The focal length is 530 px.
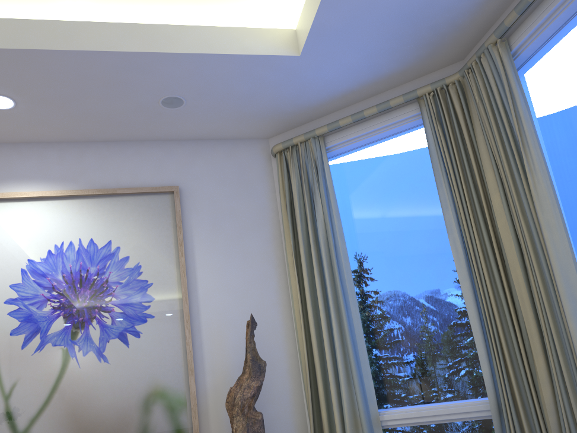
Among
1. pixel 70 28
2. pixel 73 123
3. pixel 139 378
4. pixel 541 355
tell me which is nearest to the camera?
pixel 541 355

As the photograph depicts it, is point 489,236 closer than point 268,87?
Yes

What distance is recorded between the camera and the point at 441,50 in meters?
2.66

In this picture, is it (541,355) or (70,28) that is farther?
(70,28)

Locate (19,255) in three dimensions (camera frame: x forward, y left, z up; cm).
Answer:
(275, 141, -21)

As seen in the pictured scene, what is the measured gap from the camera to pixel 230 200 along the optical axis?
10.2 ft

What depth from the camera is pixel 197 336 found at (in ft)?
9.23

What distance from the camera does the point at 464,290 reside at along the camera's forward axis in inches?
96.6

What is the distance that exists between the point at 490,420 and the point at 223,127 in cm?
209

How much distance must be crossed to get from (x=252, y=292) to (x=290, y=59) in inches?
49.7

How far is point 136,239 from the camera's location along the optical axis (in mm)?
2909

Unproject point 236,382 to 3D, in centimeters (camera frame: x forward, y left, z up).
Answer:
(261, 26, -84)

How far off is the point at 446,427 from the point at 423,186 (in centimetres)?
122

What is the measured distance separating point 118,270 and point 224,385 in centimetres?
84

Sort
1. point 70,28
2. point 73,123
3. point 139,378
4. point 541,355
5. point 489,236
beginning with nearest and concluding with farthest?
point 541,355 < point 70,28 < point 489,236 < point 139,378 < point 73,123

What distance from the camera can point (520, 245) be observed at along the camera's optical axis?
2344mm

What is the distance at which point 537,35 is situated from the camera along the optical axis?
227 centimetres

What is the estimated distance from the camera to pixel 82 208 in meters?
2.91

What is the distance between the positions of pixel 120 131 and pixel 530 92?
2.13 metres

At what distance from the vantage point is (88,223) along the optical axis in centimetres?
288

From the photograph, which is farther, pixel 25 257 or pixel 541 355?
pixel 25 257

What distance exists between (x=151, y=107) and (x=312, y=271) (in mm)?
1231

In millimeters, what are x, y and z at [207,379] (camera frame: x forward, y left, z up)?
(2747, 431, -866)
